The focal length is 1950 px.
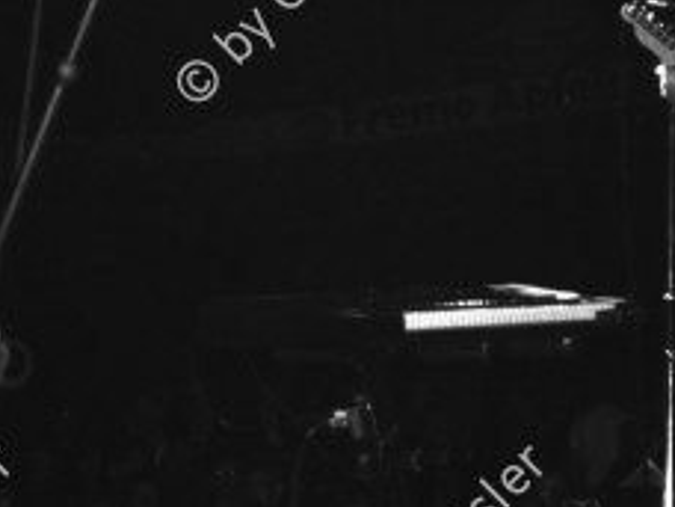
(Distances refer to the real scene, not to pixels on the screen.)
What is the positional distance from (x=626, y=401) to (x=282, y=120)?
452cm

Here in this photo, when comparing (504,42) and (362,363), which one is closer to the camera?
(362,363)

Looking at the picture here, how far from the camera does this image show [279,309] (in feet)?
11.4

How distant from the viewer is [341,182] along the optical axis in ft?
40.7

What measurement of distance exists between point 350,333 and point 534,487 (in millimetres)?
2161

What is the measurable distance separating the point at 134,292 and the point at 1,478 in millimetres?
10147

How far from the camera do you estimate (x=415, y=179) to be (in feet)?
39.5

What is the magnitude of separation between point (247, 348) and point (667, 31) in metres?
1.39

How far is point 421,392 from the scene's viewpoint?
868cm

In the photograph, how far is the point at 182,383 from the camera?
9.79 m

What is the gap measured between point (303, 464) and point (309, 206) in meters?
8.80

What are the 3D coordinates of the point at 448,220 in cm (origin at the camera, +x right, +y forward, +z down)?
(68, 1193, -20)

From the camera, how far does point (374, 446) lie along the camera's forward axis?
3.41m

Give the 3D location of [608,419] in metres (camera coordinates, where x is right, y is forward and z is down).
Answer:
(1.04, 7.49, 0.64)

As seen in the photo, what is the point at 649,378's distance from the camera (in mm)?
9956

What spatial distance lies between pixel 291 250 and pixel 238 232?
393 mm

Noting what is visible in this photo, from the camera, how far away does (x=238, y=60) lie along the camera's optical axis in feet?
41.5

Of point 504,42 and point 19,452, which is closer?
point 19,452

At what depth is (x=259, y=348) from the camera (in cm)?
357

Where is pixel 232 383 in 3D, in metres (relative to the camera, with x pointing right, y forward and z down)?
(-0.22, 4.16, 0.28)
